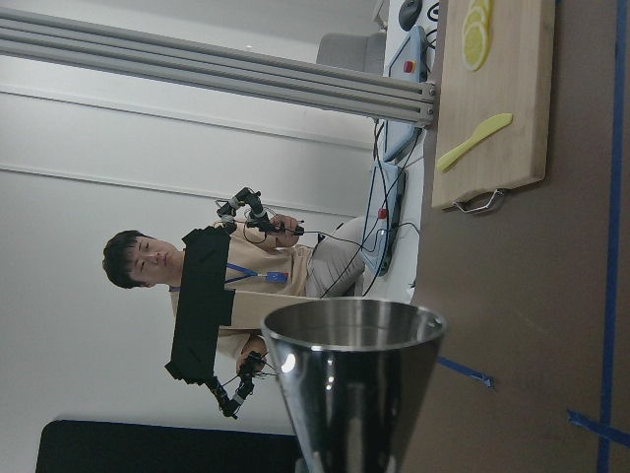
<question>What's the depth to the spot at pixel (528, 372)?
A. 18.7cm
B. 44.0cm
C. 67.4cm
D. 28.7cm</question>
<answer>B</answer>
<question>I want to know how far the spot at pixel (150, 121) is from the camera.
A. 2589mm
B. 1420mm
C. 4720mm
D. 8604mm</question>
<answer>A</answer>
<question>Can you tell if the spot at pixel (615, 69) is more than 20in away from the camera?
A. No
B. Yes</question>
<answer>A</answer>
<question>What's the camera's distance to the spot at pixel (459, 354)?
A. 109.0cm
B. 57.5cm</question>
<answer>B</answer>
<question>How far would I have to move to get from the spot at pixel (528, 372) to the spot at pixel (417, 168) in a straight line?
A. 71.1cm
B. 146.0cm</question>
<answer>A</answer>
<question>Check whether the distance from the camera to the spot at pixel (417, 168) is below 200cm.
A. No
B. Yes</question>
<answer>B</answer>
